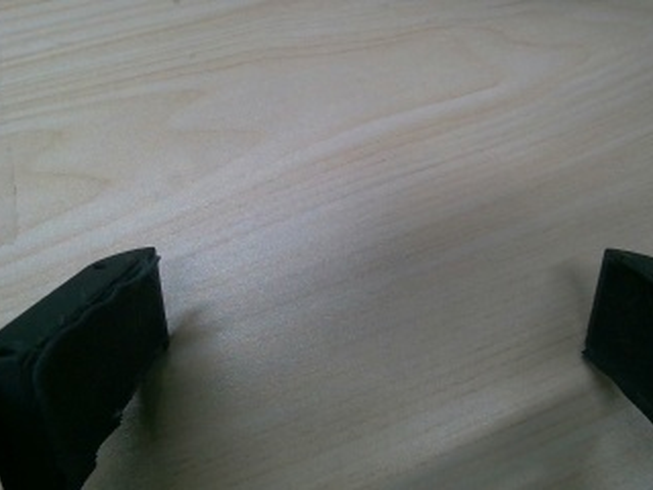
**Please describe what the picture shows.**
The picture shows two black gripper fingers held open above a pale surface with a wood-grain pattern, with no object between them.

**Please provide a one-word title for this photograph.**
Gripper

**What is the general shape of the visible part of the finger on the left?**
Blocky and angular

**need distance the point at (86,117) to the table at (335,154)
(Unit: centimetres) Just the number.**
7.4

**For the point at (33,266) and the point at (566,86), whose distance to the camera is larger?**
point at (566,86)

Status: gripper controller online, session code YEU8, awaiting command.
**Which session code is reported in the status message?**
Session code YEU8

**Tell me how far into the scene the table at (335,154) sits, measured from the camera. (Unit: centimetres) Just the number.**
12.4

